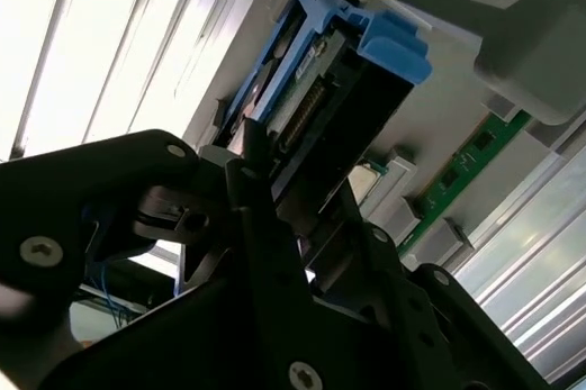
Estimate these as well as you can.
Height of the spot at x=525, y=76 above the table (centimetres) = 14.2
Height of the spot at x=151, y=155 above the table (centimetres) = 17.1
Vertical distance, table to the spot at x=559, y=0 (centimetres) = 14.0
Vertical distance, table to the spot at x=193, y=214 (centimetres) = 17.3
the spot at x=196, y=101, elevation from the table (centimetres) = 0.0
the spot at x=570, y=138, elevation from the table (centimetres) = 2.6
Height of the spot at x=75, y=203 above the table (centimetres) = 19.7
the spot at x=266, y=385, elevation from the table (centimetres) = 22.5
